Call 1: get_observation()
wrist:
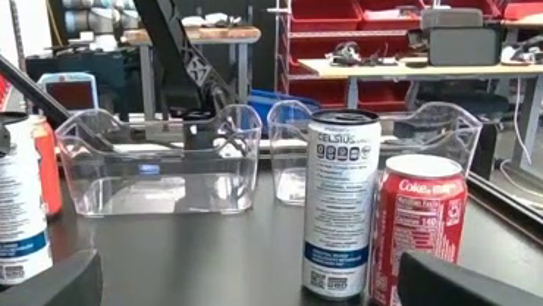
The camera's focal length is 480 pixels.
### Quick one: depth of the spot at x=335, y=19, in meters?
3.93

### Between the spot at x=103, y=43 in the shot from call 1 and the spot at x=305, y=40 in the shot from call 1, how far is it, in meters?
1.64

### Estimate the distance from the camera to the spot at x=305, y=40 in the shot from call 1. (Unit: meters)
3.92

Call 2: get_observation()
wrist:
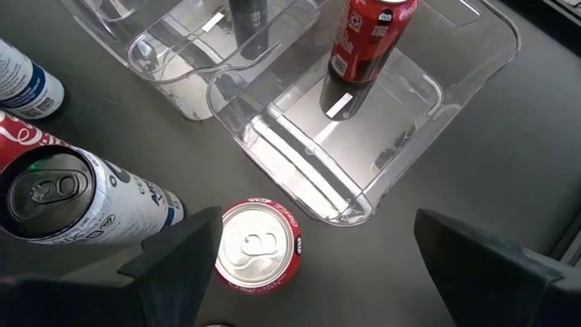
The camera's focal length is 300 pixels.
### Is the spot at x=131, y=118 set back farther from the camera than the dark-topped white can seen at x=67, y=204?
Yes.

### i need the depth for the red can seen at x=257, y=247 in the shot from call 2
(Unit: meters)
0.19

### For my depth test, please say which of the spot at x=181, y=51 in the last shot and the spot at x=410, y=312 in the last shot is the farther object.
spot at x=181, y=51 in the last shot

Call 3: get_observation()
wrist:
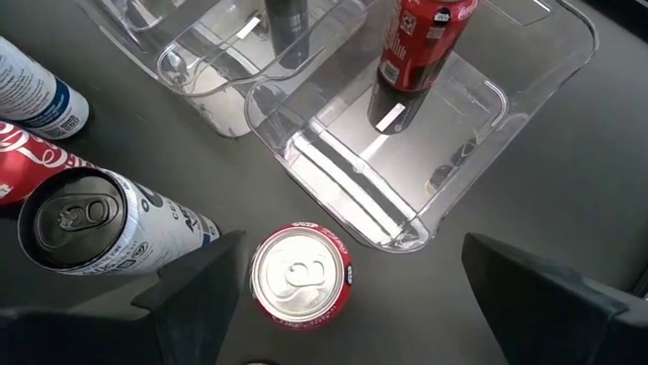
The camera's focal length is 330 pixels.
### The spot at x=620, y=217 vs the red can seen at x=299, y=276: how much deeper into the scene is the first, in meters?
0.14

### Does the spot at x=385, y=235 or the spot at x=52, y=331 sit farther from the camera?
spot at x=385, y=235

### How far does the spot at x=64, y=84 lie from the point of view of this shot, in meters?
0.32

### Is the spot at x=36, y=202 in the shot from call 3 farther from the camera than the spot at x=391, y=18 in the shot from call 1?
No.

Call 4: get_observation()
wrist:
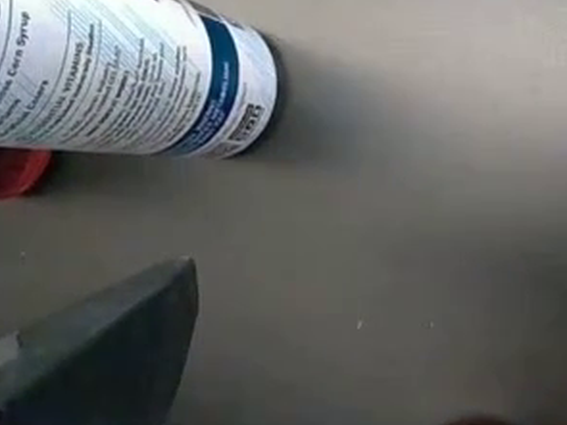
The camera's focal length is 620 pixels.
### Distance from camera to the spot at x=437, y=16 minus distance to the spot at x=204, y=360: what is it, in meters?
-0.05

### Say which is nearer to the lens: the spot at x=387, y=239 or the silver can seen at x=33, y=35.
silver can seen at x=33, y=35

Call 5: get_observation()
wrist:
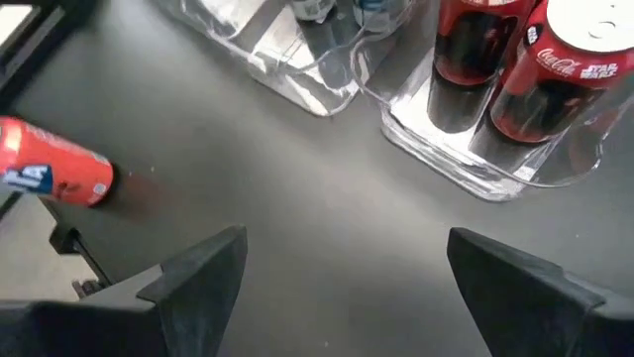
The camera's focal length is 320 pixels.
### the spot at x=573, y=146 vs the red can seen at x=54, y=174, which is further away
red can seen at x=54, y=174

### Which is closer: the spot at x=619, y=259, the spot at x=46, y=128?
spot at x=619, y=259

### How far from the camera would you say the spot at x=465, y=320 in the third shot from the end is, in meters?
0.31

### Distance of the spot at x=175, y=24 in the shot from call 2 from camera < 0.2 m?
No.

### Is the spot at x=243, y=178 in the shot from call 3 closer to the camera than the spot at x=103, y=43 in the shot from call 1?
Yes.

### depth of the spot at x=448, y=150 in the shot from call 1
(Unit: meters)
0.60

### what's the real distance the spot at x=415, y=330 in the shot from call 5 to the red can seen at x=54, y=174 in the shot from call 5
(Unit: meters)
0.38

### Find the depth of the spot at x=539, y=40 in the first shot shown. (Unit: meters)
3.47

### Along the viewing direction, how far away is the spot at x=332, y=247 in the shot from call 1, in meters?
0.40

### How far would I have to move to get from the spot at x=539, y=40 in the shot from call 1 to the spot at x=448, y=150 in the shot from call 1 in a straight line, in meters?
3.34

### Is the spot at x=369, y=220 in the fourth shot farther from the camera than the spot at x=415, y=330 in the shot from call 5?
No.

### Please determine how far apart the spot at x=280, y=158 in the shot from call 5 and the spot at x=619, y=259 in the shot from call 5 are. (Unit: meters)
0.31

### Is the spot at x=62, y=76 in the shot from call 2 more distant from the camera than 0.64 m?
No.

